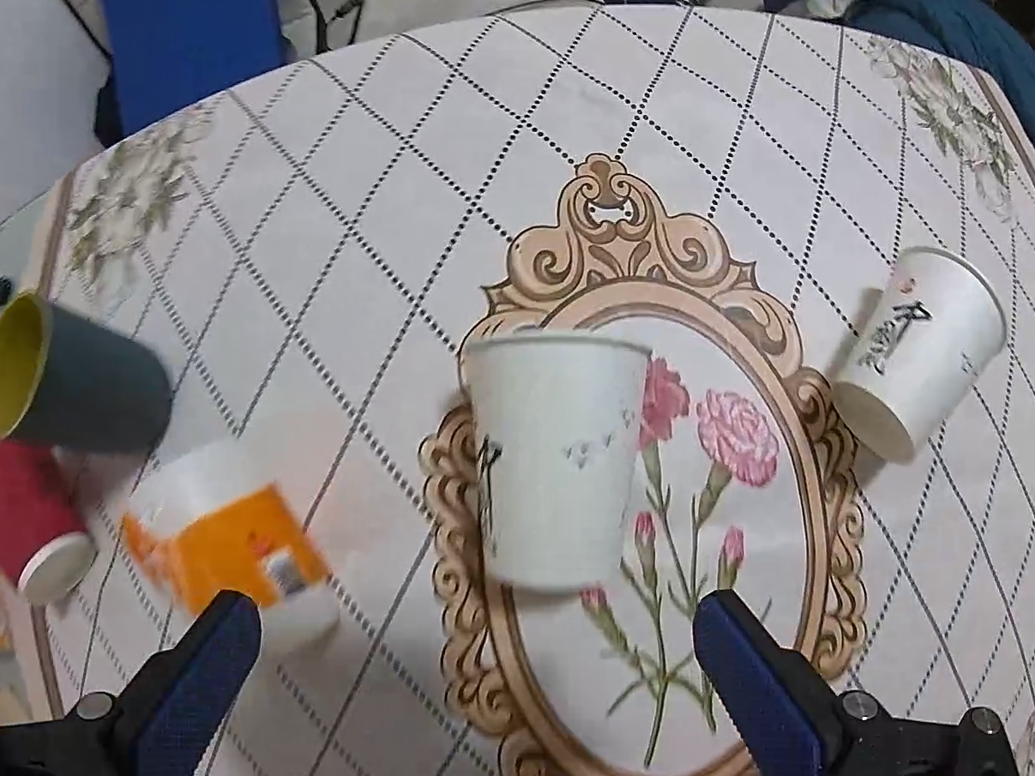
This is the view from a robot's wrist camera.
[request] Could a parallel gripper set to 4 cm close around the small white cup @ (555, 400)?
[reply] No
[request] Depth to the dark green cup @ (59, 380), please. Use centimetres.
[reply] 18.5 cm from the camera.
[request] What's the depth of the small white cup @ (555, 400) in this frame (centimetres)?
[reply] It's roughly 19.4 cm from the lens.
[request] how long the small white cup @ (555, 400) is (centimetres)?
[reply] 9.9 cm end to end.
